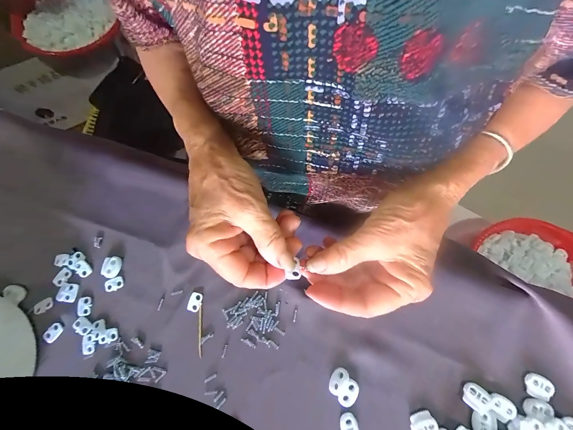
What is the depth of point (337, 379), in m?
0.243
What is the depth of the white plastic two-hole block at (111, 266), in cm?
28.2
